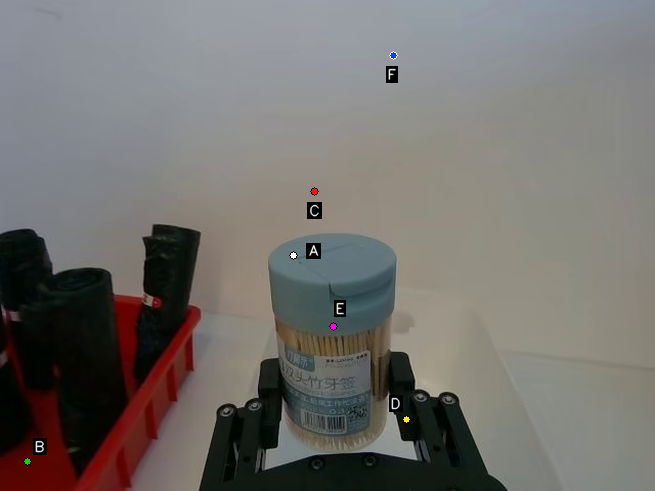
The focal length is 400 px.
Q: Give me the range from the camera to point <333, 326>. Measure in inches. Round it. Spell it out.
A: Five inches.
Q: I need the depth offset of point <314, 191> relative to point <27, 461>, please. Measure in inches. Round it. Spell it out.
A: Five inches.
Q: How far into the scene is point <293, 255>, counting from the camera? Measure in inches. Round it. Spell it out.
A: Six inches.
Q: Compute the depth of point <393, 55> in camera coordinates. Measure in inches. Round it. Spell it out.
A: Sixteen inches.
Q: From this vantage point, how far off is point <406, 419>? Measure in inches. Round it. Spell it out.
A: Six inches.
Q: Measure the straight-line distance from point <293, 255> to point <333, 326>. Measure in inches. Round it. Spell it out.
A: One inch.
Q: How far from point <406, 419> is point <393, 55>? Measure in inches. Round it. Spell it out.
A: Fourteen inches.
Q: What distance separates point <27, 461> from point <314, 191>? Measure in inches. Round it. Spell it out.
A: Fourteen inches.
